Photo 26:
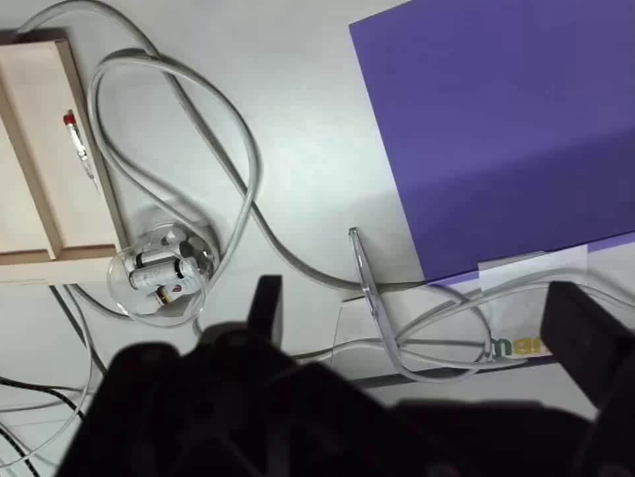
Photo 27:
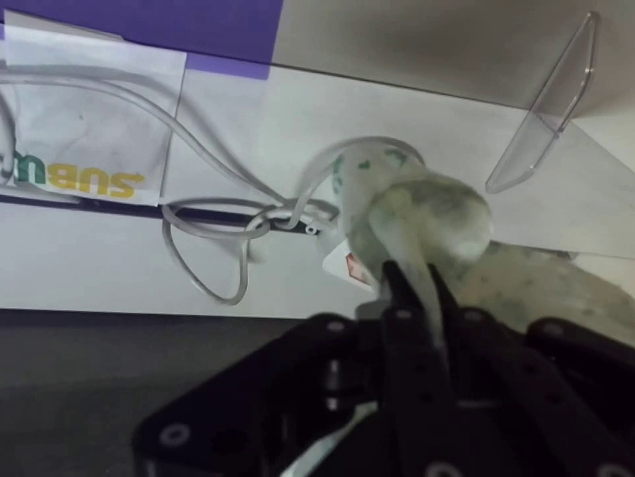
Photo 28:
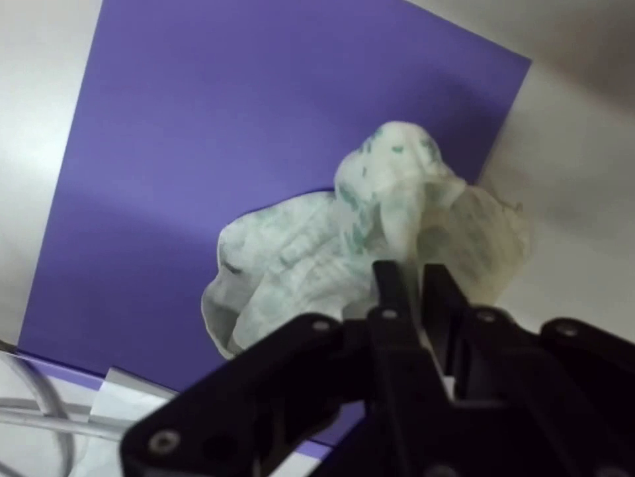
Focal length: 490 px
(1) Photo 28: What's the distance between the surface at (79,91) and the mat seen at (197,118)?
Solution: My estimate is 0.074m.
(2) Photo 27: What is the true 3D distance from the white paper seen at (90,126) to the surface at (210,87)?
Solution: They're about 0.104m apart.
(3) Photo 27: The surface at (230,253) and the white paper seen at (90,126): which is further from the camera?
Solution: Looks like the surface at (230,253).
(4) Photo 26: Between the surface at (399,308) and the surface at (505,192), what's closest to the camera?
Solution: The surface at (505,192) is the nearer one.
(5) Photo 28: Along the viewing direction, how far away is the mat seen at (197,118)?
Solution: Close to 0.312m.
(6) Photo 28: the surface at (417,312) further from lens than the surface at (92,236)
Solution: no
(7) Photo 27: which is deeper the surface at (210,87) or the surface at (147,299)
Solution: the surface at (147,299)
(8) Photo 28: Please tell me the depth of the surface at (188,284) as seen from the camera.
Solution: Depth: 0.341m.
